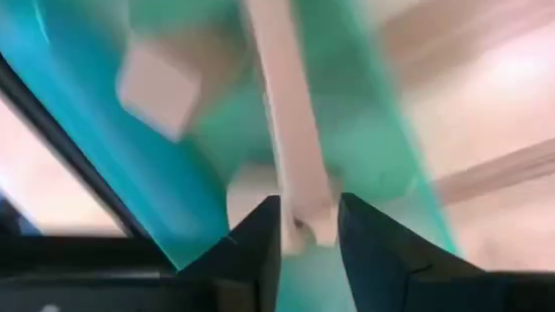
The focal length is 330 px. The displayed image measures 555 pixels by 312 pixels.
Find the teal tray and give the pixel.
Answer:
[100,163]

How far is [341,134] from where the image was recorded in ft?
0.594

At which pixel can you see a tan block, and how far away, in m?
[288,141], 0.113 m

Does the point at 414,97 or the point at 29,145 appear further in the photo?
the point at 29,145

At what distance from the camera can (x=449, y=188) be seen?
18.4 cm

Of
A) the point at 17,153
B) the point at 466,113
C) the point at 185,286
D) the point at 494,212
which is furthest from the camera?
the point at 17,153

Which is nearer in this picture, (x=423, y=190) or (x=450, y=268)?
(x=450, y=268)

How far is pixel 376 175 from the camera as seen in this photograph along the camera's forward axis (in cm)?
18.9

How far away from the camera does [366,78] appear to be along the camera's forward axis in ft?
0.535

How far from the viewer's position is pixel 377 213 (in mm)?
89

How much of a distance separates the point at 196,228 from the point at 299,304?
0.099 metres

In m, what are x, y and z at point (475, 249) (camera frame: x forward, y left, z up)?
(0.201, -0.122, -0.058)

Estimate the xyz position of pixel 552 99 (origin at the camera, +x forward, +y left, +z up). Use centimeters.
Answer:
(14.9, -12.6, 2.6)

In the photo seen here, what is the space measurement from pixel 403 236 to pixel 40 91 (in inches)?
8.40

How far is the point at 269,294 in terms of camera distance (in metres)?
0.082

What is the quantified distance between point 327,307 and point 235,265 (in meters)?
0.209

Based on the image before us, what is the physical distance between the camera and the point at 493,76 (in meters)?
0.150

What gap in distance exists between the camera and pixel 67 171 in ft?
0.799

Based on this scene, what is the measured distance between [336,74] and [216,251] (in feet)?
0.403
